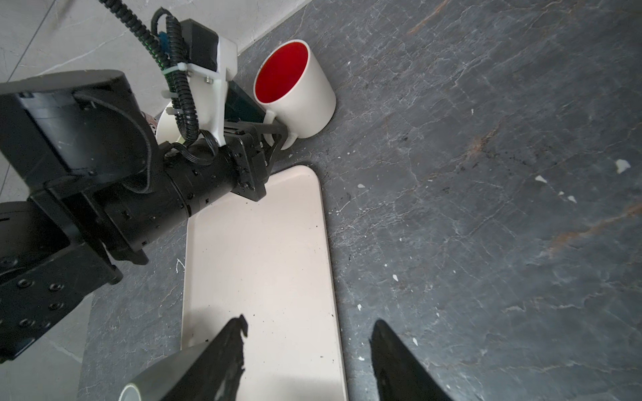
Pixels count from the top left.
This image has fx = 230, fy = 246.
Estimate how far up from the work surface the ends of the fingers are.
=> I'd estimate 17.5 centimetres.
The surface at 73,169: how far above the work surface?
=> Its height is 22.3 centimetres.
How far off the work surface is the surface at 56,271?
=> Its height is 21.6 centimetres.
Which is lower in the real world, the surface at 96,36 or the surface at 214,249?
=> It's the surface at 214,249.
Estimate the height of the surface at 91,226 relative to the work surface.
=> It's 20.2 centimetres up.
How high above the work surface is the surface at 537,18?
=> Its height is 0.0 centimetres.
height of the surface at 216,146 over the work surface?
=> Its height is 14.0 centimetres.
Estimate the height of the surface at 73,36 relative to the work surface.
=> It's 18.3 centimetres up.
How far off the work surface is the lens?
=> It's 26.5 centimetres up.
